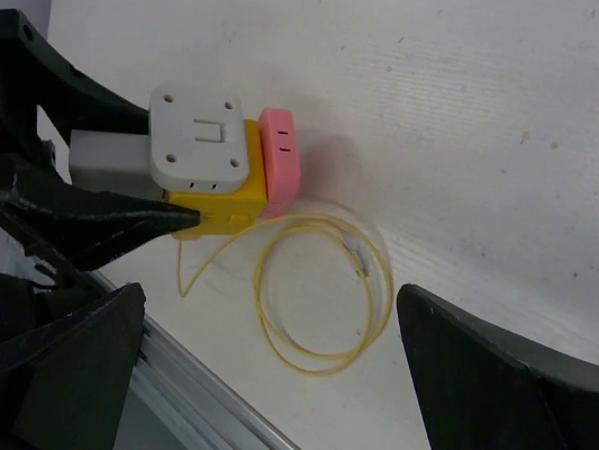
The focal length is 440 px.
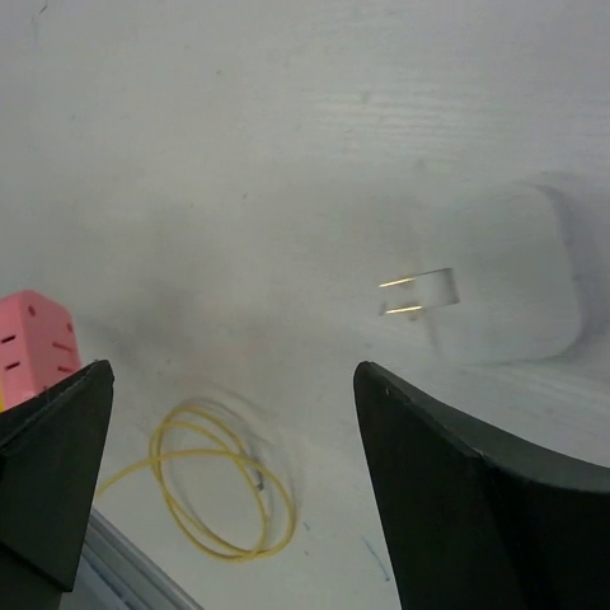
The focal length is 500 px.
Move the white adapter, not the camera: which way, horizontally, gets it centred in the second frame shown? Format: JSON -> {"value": "left"}
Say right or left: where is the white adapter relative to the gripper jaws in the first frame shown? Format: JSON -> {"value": "left"}
